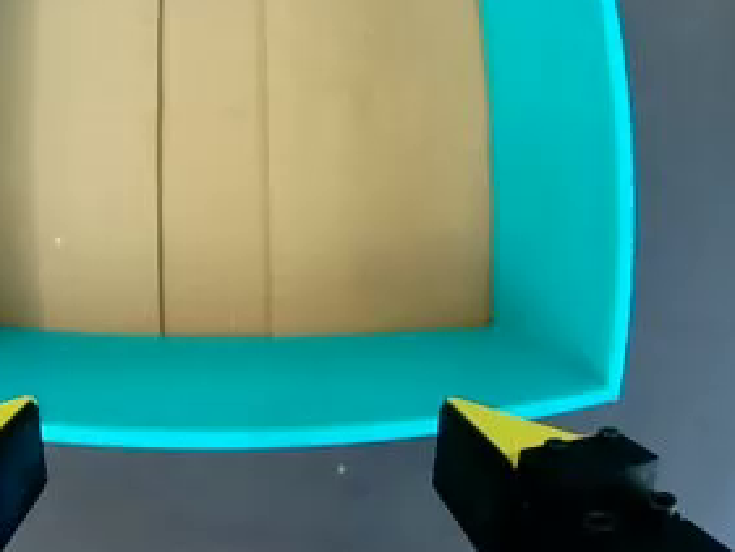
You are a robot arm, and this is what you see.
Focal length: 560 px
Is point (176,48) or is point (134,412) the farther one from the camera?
Point (176,48) is deeper.
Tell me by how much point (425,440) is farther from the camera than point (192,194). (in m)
Something like 0.065 m.
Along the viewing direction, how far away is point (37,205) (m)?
About 0.291 m from the camera.
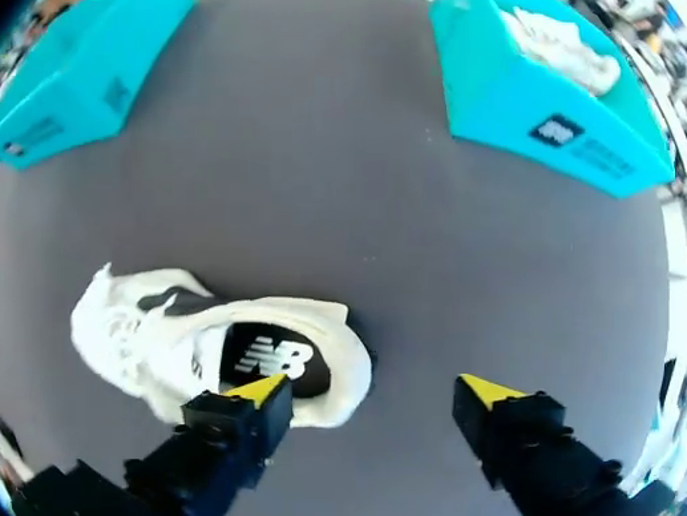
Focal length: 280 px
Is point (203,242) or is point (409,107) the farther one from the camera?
Point (409,107) is deeper.
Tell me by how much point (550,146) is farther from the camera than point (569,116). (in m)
Something like 0.062 m.
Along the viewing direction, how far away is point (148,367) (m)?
About 0.146 m from the camera.
